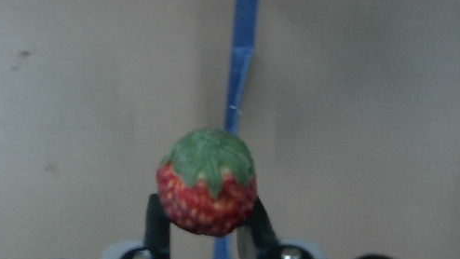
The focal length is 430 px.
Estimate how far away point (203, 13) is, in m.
0.18
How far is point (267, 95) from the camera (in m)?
0.19
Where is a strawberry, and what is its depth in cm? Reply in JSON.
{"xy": [205, 176], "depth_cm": 13.5}
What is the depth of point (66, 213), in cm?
19.7
